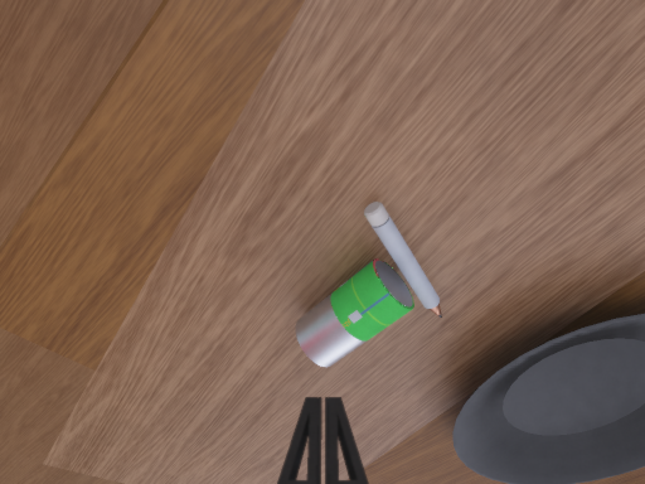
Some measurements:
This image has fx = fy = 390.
Operator: how far apart the battery seen at [353, 313] and the plate seen at [561, 410]
Reply in plain English.
Robot: The 3D distance between the battery seen at [353, 313] and the plate seen at [561, 410] comes to 8.7 in.
Operator: The battery seen at [353, 313] and the plate seen at [561, 410]: which of them is farther from the lens? Reply in plain English.
Robot: Of the pair the battery seen at [353, 313] and the plate seen at [561, 410], the one farther out is the plate.
Operator: Quick one: the spot at pixel [295, 237] nearer the lens than the spot at pixel [595, 424]? True or false?
Robot: true
Operator: please estimate depth for the pen seen at [402, 256]
Reply in plain English.
Robot: Judging by eye, the pen seen at [402, 256] is 8.0 in from the camera.
Operator: Depth-wise, the spot at pixel [34, 66] or the spot at pixel [405, 252]: which comes first? Reply in plain English.
Robot: Checking the spot at pixel [34, 66] against the spot at pixel [405, 252], the one with less depth is the spot at pixel [405, 252].
Operator: Farther one, the spot at pixel [284, 381] or the spot at pixel [119, 259]? Reply in plain English.
Robot: Out of the spot at pixel [284, 381] and the spot at pixel [119, 259], the one further from the camera is the spot at pixel [284, 381].
Operator: Quick one: depth of the spot at pixel [394, 88]? Reply in plain English.
Robot: Looking through the camera, the spot at pixel [394, 88] is about 6.5 in away.
